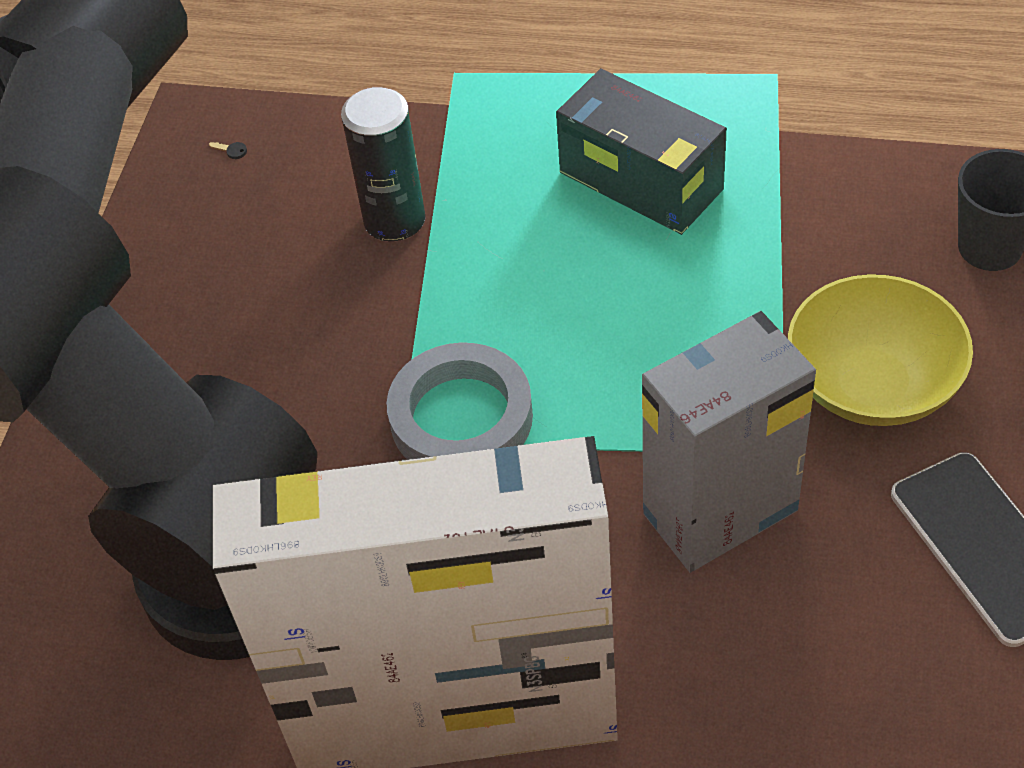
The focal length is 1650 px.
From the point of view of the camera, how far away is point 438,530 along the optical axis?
0.88 m

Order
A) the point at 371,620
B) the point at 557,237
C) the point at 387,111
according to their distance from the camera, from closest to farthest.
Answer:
the point at 371,620, the point at 387,111, the point at 557,237

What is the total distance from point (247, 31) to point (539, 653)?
5.579 ft

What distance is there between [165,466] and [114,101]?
10.98 inches

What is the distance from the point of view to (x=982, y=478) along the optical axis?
1203 millimetres

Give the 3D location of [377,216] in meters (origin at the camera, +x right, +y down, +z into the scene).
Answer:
(-0.111, -0.139, 1.364)

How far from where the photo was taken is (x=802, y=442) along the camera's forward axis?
1.13 meters

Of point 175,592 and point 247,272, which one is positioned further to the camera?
point 247,272

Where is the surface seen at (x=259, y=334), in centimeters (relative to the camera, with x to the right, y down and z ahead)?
(-20.6, -4.0, 134.2)

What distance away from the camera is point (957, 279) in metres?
1.33

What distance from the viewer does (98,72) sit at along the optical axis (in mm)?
1156

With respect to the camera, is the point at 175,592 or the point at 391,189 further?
the point at 391,189

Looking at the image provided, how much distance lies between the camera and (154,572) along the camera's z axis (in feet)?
3.64

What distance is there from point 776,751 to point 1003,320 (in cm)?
41.5

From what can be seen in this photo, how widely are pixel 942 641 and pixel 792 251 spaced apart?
0.37 meters

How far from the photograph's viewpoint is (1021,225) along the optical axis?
4.179 ft

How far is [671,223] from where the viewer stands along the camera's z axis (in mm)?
1370
